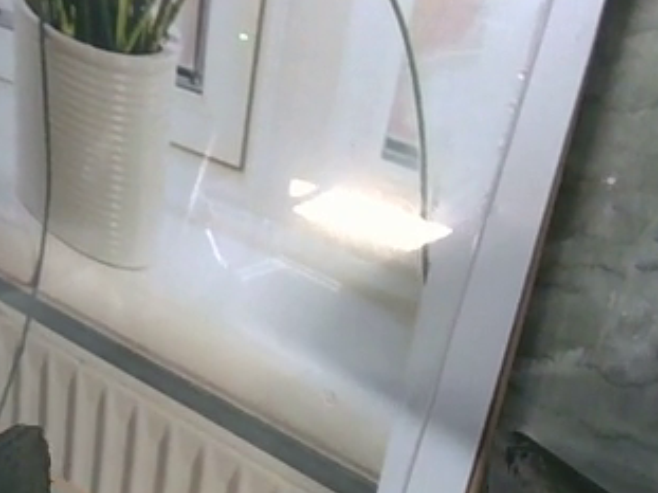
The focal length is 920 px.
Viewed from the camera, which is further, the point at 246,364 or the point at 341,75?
the point at 246,364

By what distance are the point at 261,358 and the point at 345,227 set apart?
0.114 feet

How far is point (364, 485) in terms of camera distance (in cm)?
17.0

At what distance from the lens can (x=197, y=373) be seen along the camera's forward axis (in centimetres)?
18.9

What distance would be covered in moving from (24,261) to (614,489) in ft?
0.460

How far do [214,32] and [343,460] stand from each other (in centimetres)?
8.1

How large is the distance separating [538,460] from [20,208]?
0.448 feet

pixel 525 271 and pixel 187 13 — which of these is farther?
pixel 187 13

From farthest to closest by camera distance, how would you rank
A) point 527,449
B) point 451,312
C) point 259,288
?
point 259,288 → point 451,312 → point 527,449

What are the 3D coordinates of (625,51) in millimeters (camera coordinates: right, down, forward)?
(41, -26, 130)

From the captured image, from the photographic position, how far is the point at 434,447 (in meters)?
0.159

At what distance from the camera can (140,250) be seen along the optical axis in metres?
0.190

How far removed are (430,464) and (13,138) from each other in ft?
0.383

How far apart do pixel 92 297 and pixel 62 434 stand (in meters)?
0.043

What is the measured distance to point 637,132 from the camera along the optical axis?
0.433 feet

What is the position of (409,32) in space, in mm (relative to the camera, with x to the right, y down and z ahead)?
(12, -32, 144)

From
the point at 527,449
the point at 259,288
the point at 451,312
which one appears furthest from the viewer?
the point at 259,288

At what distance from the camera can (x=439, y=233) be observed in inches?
5.86

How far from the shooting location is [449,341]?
152 millimetres

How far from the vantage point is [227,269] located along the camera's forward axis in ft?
0.582

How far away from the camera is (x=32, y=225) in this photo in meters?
0.209

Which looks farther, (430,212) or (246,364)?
(246,364)

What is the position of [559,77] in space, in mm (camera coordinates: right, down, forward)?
(32, -23, 133)
